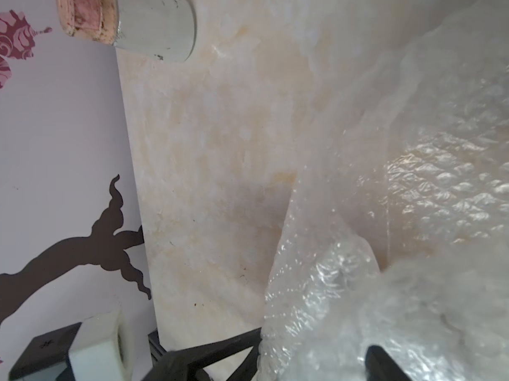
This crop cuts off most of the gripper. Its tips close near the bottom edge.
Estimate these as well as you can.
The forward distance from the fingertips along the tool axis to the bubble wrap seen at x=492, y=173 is eight centimetres.
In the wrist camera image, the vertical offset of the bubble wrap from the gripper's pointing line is four centimetres up.
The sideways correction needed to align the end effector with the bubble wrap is eleven centimetres to the right.
